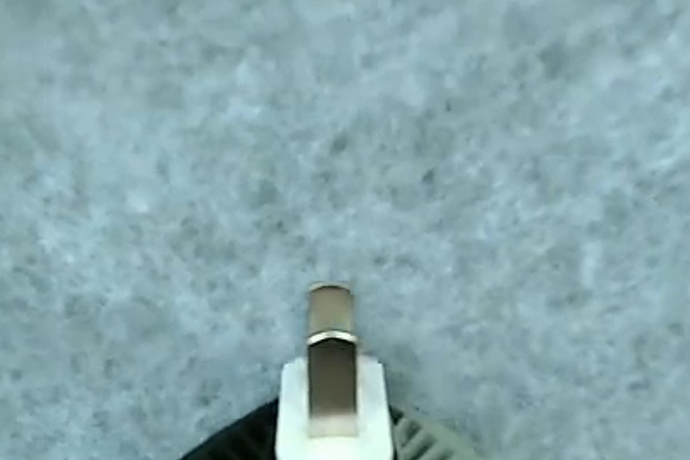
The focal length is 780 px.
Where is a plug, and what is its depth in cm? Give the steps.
Position in the image: (333, 447)
Opposite edges: (276, 452), (392, 452)
Size in pixels = 392 - 276 = 116 px
Physical size ≈ 1.7 cm
Distance from the camera = focal length · physical size / size in pixels = 780 · 1.7 / 116 = 11.4 cm
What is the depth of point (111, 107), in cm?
13.1
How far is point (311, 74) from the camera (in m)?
0.129
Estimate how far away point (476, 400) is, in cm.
15.4
